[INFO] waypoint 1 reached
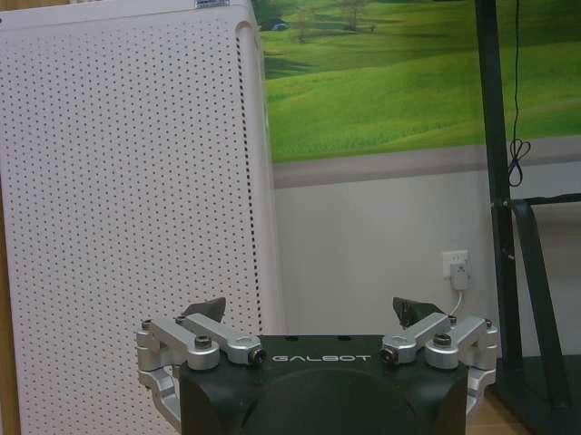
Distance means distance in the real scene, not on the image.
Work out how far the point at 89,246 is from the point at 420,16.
About 1190 millimetres.
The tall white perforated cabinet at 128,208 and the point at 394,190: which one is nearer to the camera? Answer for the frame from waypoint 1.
The tall white perforated cabinet at 128,208.
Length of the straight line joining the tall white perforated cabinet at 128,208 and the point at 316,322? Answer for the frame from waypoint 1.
About 723 millimetres.
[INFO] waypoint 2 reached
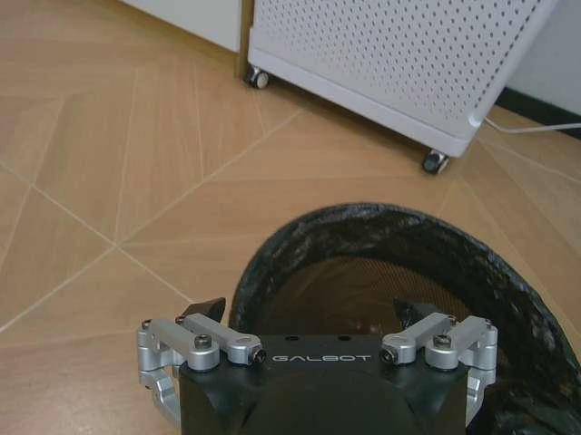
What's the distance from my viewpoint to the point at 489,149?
About 911 millimetres.
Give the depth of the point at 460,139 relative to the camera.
About 725 millimetres.
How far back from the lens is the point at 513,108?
About 1056 millimetres.
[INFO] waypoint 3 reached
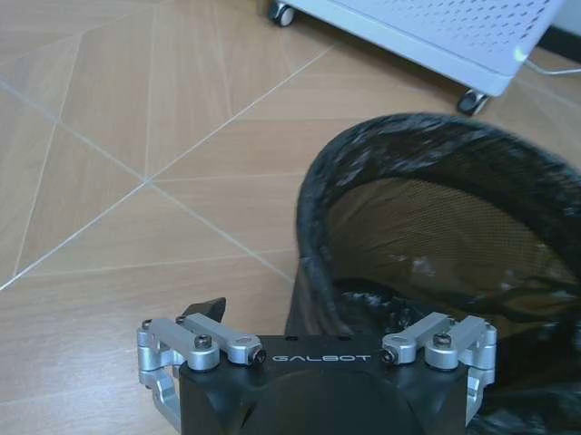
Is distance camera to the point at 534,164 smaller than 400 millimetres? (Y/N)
Y.
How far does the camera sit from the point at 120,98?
About 638 millimetres.
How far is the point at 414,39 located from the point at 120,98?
About 583 millimetres.
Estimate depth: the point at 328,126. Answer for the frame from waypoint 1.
About 1180 millimetres.
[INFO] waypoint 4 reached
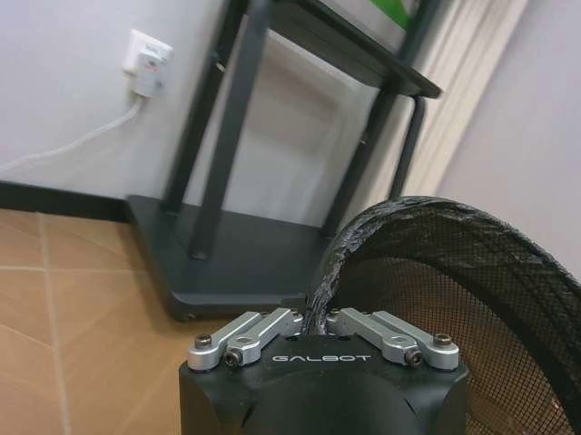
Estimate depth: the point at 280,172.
About 1110 millimetres.
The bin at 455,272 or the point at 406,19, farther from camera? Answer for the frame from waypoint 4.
The point at 406,19.
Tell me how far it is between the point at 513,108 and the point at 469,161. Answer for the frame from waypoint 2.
About 356 millimetres.
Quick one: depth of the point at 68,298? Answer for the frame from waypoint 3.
About 420 millimetres.
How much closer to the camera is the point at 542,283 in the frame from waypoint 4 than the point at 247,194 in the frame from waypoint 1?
465 millimetres.
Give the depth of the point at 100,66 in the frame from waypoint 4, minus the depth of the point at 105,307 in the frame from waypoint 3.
311 millimetres.
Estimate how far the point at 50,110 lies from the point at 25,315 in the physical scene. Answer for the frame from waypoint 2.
About 478 millimetres.
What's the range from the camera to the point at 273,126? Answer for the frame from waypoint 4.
About 1024 millimetres.
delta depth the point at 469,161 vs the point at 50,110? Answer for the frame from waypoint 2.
About 125 millimetres.
